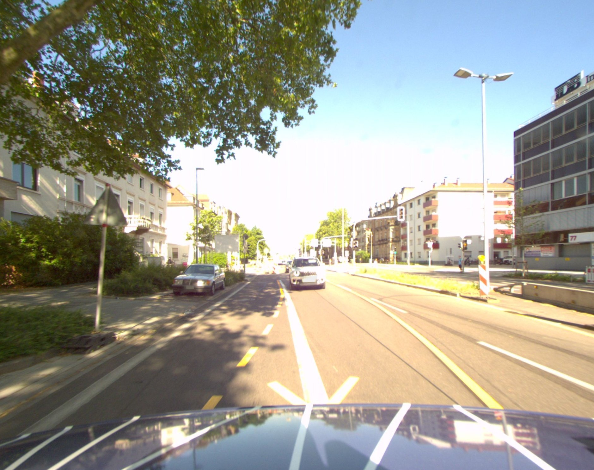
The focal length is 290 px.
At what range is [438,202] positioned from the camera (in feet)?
178

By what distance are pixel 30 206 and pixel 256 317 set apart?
18.5 metres

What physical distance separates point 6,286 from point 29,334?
12.4m

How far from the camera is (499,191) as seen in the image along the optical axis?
54739 mm

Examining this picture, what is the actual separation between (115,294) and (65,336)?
820 cm

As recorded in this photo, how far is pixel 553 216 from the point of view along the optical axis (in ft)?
96.0

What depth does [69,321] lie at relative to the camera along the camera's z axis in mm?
5737

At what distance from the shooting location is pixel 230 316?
28.1 ft

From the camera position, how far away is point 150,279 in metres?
14.9

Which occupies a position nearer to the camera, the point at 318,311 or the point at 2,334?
the point at 2,334

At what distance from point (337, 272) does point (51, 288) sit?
23.7 meters

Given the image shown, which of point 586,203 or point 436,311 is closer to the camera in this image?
point 436,311

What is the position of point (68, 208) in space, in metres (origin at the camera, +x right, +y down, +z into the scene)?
(-16.23, -1.78, 21.63)

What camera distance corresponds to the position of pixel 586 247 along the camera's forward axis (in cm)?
2678

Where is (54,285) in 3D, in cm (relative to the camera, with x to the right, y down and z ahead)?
(-1152, 249, 1415)

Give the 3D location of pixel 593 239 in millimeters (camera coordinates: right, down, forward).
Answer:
(25642, 414, 23647)

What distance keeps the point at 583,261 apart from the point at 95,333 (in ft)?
125

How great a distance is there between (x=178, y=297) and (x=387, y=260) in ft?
202

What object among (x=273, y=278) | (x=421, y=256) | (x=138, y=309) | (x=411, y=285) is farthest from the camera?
(x=421, y=256)

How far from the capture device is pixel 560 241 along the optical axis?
28536 mm

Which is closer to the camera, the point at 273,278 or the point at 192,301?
the point at 192,301

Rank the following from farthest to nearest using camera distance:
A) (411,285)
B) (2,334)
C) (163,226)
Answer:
(163,226)
(411,285)
(2,334)

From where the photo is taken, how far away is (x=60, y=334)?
511 centimetres
